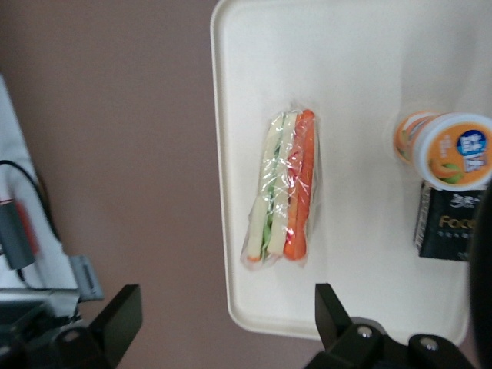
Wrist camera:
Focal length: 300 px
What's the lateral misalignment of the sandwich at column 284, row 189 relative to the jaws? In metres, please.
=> 0.039 meters to the right.
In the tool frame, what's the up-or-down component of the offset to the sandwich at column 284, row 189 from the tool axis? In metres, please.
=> 0.036 meters up.
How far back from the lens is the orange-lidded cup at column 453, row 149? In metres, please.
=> Roughly 0.199 meters.
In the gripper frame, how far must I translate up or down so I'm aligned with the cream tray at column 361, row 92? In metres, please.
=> 0.123 meters up.
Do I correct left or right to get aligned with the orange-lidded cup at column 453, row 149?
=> Right.
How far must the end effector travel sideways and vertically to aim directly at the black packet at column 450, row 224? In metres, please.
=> 0.191 meters to the right, 0.004 meters up.
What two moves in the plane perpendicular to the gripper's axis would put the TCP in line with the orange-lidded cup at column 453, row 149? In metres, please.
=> 0.148 meters to the right, 0.071 meters up.
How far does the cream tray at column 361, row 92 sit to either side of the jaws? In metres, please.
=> 0.115 meters to the right.
